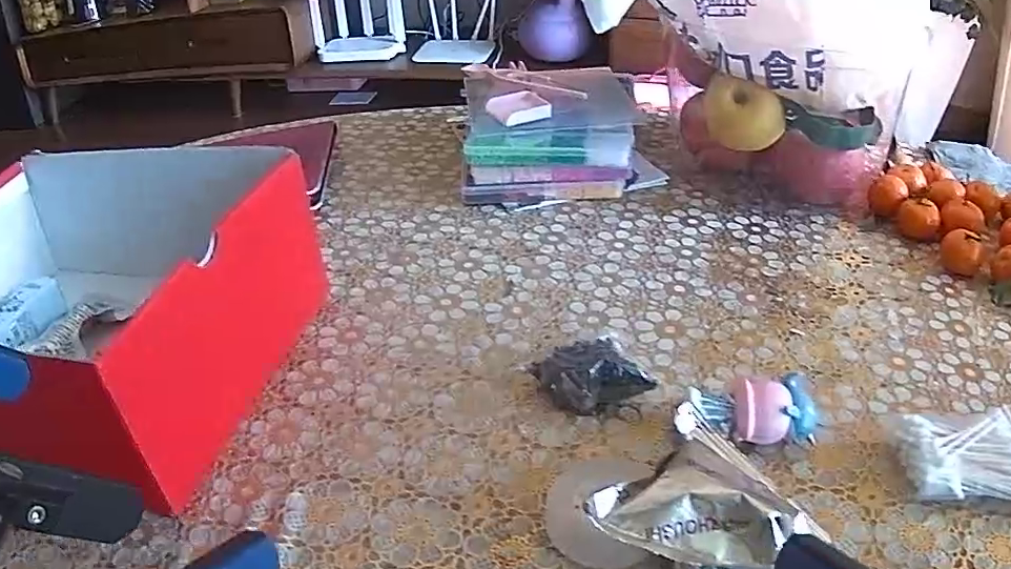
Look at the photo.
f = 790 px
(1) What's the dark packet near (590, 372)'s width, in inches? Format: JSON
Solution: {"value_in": 1.8}
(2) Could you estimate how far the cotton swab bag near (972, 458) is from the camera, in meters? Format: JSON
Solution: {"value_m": 0.357}
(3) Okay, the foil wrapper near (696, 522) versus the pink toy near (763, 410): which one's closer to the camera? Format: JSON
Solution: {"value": "foil wrapper"}
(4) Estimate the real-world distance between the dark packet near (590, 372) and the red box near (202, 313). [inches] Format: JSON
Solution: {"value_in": 8.2}
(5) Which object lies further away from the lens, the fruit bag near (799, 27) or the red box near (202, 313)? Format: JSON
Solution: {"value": "fruit bag"}
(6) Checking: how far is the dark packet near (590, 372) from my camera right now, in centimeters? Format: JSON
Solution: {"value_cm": 41.3}
